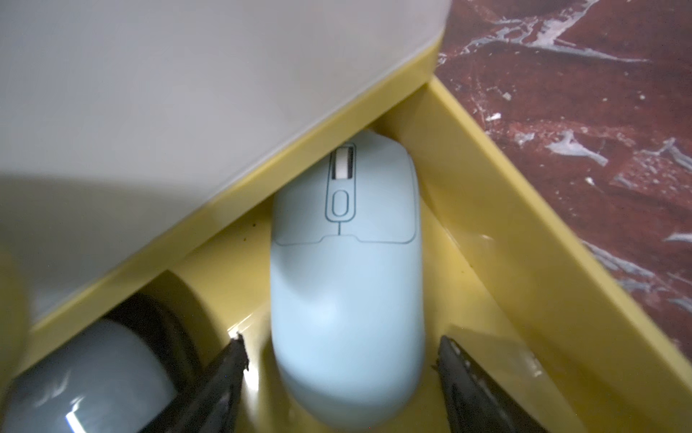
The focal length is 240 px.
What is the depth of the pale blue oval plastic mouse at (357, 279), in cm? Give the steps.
True size ≈ 5.2 cm
Opposite edges: (270, 282), (422, 277)
Size in pixels = √((422 - 270)² + (282 - 277)²) = 152 px
Depth = focal length · true size / size in pixels = 240 · 5.2 / 152 = 8.2 cm
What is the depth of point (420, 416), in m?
0.097
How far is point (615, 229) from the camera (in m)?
0.109
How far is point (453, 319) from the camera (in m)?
0.106
